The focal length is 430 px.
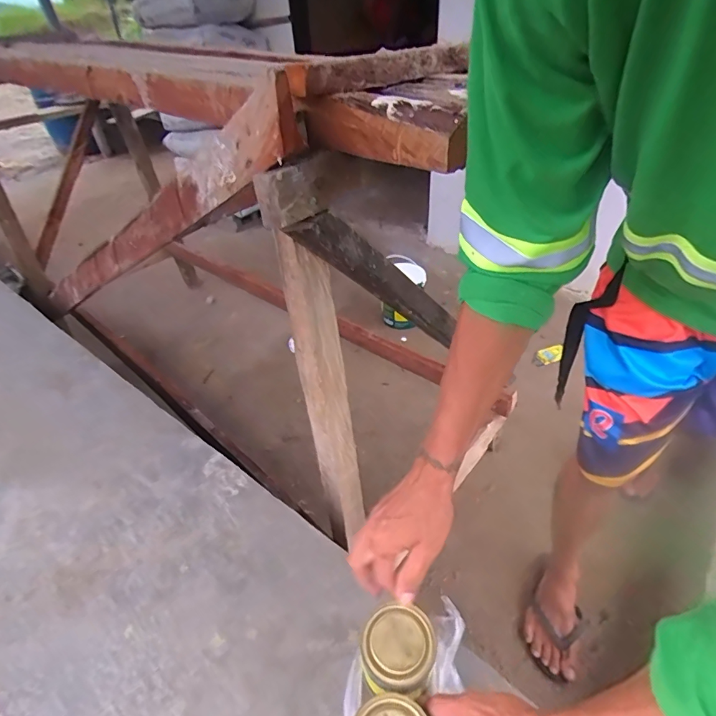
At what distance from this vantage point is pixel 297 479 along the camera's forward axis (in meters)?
1.195

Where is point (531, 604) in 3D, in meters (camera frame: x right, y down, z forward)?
(0.367, 0.521, 0.921)

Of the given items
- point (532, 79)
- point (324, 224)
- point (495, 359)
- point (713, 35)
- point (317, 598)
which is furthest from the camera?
point (317, 598)

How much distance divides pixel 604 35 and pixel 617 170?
101 millimetres

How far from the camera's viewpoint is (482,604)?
37.80 inches

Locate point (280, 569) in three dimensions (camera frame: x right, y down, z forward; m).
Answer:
(-0.098, 0.266, 0.548)

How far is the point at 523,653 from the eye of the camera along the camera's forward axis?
87.2cm

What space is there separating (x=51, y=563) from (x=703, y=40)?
31.26 inches

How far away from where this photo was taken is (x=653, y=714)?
0.883ft

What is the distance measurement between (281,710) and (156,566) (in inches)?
9.25

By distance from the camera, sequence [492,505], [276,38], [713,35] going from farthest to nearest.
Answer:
[276,38]
[492,505]
[713,35]

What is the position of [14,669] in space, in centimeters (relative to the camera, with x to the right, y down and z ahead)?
(-37.4, 33.9, 47.4)

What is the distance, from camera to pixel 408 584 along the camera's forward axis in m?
0.416

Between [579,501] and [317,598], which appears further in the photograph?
[579,501]

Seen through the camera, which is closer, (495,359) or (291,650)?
(495,359)

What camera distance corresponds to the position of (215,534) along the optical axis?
0.595 meters

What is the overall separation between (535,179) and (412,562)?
0.344 m

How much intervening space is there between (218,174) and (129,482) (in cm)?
47.2

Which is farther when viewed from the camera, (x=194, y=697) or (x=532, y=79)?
(x=194, y=697)

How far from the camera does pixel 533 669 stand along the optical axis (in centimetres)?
86.1

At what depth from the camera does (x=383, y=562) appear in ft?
1.404

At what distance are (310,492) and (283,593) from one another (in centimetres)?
64.5

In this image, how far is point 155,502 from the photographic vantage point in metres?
0.636
